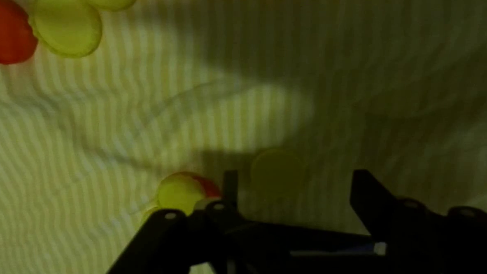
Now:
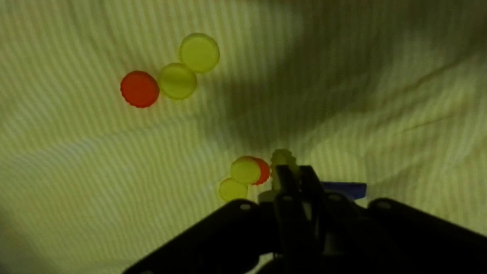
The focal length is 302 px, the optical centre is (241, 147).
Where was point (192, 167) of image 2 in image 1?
[96, 182]
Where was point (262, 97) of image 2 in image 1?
[214, 67]
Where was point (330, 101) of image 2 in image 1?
[331, 86]
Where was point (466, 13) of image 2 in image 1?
out of view
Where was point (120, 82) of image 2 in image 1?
out of view
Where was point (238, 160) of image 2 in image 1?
[170, 179]
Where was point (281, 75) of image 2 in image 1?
[249, 28]
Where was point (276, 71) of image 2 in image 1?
[240, 20]
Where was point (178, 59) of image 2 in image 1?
out of view
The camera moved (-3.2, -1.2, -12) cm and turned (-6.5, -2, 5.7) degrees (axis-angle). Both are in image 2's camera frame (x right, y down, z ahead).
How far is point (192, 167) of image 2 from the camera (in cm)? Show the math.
Same point in image 1: (96, 182)
Lens distortion: small
With the camera's turn undone = (96, 182) rotated by (6.5, 2, -5.7) degrees = (112, 161)
Shift in x = 112 - 192 = -80 px
Pixels from centre = 112 - 241 = -129 px
Depth = (focal length * move right - pixels from centre * move ahead) / shift = (302 * (-3.2) - (-129) * (-12)) / (-80) = (-966.4 - 1548) / (-80) = -2514.4 / (-80) = 31.4 cm
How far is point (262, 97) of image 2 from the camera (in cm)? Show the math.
Same point in image 1: (214, 67)
Lens distortion: small
With the camera's turn undone = (214, 67) rotated by (6.5, 2, -5.7) degrees = (214, 32)
Shift in y = 32 - 97 = -65 px
Pixels from centre = 32 - 147 = -115 px
Depth = (focal length * move down - pixels from centre * move ahead) / shift = (302 * (-1.2) - (-115) * (-12)) / (-65) = (-362.4 - 1380) / (-65) = -1742.4 / (-65) = 26.8 cm
